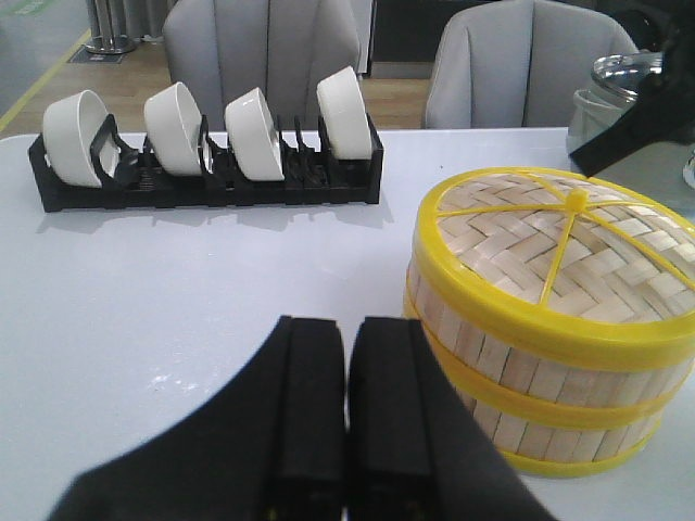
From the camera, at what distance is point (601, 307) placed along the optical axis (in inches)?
12.91

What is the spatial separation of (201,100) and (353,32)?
1.451ft

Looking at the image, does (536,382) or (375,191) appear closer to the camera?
(536,382)

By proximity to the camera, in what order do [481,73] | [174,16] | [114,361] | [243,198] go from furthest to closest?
[174,16] > [481,73] > [243,198] > [114,361]

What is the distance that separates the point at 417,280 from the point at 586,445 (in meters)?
0.162

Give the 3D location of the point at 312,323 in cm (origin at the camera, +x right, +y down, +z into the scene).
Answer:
(-0.7, 1.8, 10.7)

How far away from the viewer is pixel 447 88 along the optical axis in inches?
38.97

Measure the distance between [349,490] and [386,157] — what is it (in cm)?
75.2

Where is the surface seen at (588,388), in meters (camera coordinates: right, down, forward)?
(0.150, 0.095, 0.336)

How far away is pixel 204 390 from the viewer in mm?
434

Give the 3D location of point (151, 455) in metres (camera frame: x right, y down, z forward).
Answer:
(-0.025, 0.027, 0.067)

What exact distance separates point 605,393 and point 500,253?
0.355 ft

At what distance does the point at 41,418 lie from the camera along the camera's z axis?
0.404 m

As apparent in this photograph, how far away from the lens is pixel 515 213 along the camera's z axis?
0.396 m

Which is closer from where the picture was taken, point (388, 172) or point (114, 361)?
point (114, 361)

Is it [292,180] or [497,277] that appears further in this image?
[292,180]

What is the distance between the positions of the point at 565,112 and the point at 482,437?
44.32 inches

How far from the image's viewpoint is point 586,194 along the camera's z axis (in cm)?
39.4

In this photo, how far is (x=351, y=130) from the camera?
0.647 m

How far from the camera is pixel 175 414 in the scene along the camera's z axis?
41.4 cm

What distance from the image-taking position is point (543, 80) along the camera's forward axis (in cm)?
107.0

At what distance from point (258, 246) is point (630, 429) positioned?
1.298 feet

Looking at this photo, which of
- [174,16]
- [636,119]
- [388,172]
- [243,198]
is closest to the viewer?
[636,119]
